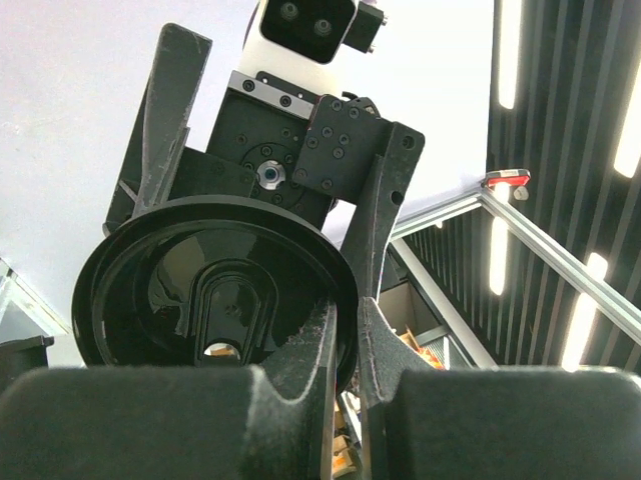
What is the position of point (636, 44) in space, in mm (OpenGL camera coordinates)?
(1382, 859, -1767)

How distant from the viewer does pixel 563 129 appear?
231.9 centimetres

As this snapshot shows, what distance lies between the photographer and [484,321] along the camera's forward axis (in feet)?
13.070

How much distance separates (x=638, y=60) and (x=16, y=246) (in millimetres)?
2314

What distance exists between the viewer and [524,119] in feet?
8.477

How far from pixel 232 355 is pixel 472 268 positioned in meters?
4.082

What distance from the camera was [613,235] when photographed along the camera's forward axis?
2.300m

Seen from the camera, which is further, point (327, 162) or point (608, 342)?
point (608, 342)

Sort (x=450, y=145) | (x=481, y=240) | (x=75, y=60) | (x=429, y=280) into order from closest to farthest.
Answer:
(x=75, y=60) < (x=450, y=145) < (x=481, y=240) < (x=429, y=280)

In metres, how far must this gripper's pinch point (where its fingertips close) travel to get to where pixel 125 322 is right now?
0.077

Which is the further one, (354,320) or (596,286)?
(596,286)

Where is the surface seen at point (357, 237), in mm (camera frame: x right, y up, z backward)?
(19, 1, -213)

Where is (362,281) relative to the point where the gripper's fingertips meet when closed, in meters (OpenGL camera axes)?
(0.008, 0.002, -0.039)

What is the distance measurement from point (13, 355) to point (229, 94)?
434 millimetres

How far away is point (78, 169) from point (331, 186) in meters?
0.629

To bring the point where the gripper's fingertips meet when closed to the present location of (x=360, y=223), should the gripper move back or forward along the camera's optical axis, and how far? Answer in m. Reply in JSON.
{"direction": "forward", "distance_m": 0.069}

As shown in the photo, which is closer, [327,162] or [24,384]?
[24,384]

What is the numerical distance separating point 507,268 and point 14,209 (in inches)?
134.25

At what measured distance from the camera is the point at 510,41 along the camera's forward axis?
2.459 metres

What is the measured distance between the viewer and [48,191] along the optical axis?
0.730 m

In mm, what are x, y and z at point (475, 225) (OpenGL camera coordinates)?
(1361, 127, -3682)

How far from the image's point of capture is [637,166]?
1.965 m

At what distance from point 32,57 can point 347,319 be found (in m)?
0.696

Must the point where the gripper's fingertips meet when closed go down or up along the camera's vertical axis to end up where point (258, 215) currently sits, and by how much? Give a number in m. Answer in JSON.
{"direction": "up", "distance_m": 0.028}

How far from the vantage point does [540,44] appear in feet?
7.457

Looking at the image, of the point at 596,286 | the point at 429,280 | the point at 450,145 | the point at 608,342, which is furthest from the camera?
the point at 429,280

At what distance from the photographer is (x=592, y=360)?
280.1 cm
